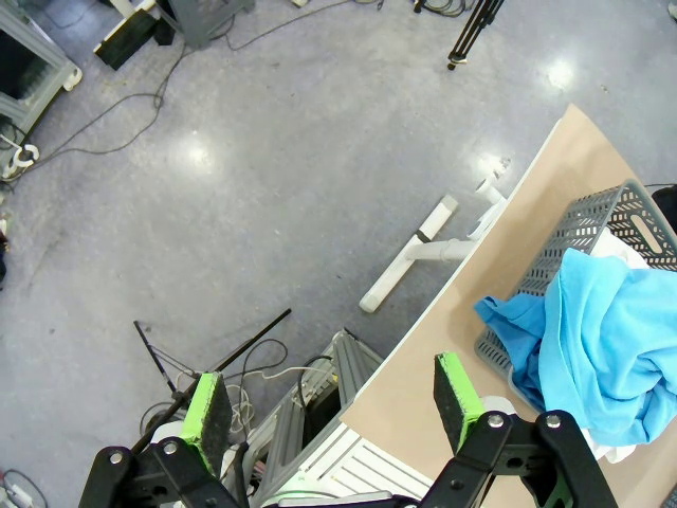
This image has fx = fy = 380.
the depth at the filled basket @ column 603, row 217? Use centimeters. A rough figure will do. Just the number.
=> 38
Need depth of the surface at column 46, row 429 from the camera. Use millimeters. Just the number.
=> 1302
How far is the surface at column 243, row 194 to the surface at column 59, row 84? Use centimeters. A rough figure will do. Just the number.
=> 97
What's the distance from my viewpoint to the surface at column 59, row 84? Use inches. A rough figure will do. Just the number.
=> 46
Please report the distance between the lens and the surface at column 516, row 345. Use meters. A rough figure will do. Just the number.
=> 0.37
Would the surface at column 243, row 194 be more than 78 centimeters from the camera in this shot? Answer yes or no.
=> yes
